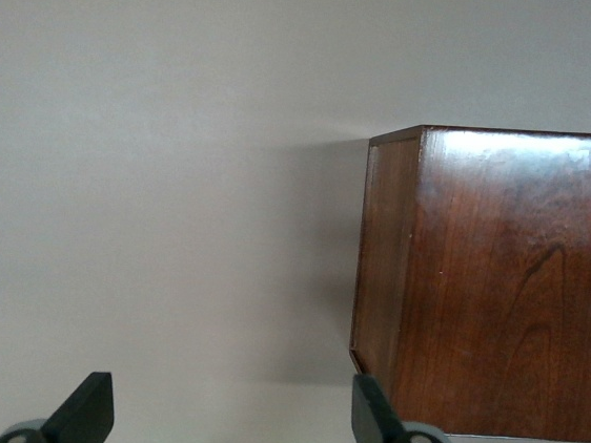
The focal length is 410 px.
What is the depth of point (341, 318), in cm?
66.4
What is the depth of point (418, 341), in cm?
44.6
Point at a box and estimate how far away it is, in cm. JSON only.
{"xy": [486, 279], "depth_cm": 43.2}
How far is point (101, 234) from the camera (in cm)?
64.6
